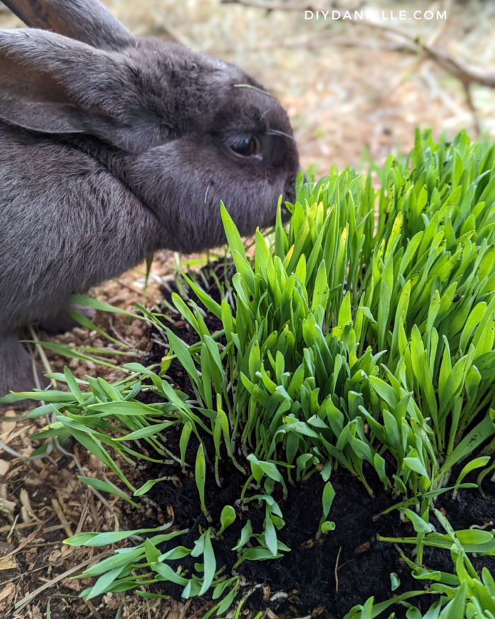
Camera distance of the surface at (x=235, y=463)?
around 34.5 centimetres

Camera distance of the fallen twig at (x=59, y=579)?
around 35.2 centimetres

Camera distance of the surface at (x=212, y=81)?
around 47.7 centimetres

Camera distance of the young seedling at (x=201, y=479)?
around 32.3 centimetres

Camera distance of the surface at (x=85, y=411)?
around 33.0 centimetres

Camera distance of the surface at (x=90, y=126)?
around 44.5 centimetres

